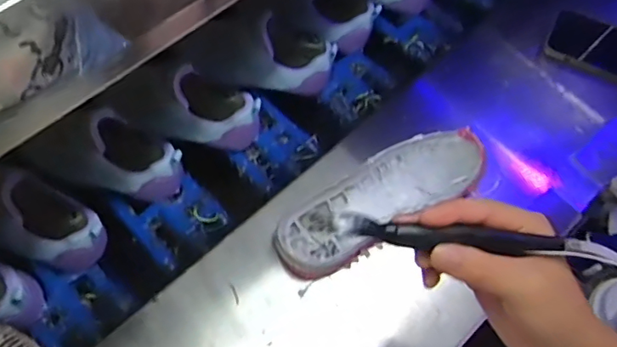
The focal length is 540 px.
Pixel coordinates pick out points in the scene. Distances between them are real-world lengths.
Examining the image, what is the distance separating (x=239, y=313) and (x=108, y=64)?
44.2cm

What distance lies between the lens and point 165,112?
1.997ft

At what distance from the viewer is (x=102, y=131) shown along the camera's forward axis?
570 mm

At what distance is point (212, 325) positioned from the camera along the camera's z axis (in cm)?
53.2

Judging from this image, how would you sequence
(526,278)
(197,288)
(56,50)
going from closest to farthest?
1. (526,278)
2. (197,288)
3. (56,50)

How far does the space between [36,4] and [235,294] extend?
1.367 ft

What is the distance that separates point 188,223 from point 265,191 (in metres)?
0.10

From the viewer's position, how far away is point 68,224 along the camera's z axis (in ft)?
1.80

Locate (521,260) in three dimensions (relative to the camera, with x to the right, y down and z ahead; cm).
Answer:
(12.3, 5.0, 31.2)

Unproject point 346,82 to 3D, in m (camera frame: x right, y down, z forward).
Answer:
(0.050, -0.121, 0.715)

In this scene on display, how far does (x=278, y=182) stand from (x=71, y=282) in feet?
0.83

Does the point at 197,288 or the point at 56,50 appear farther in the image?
the point at 56,50

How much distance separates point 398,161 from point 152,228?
0.29 m

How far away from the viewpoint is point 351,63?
72.8 centimetres

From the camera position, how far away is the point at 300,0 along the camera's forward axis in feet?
2.21

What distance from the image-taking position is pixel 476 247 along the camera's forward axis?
30.9 centimetres

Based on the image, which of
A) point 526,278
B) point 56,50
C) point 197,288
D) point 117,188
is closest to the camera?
point 526,278

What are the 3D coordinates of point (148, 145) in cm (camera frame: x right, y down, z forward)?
(-17.6, -3.0, 59.4)

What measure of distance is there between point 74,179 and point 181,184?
4.64 inches

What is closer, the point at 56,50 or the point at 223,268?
the point at 223,268

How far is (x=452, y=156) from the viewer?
0.60m

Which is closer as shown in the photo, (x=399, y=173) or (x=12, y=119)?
(x=399, y=173)

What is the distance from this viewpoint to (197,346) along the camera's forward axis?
0.52 metres
